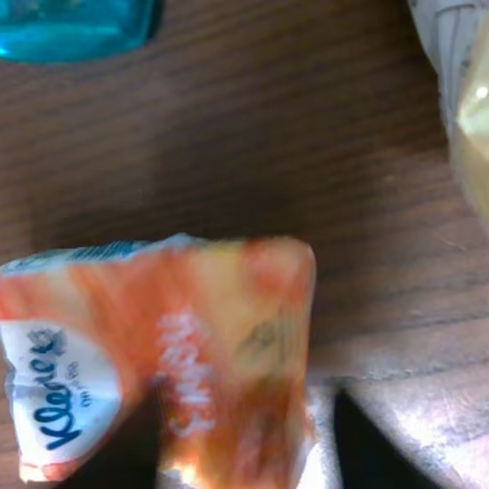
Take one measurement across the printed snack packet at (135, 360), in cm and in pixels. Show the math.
Real size ≈ 6.2 cm
Endpoints: (7, 358), (304, 363)
Size in the image = √((304 − 7)² + (363 − 358)²) = 297 px
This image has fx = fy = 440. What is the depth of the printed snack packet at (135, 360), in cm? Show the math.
Depth = focal length × real size / size in the image = 440 × 6.2 / 297 = 9.2 cm
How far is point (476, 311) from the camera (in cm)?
11.0
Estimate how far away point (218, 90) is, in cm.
11.0
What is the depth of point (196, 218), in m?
0.115
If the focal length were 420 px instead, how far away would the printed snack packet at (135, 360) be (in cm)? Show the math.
Depth = focal length × real size / size in the image = 420 × 6.2 / 297 = 8.8 cm
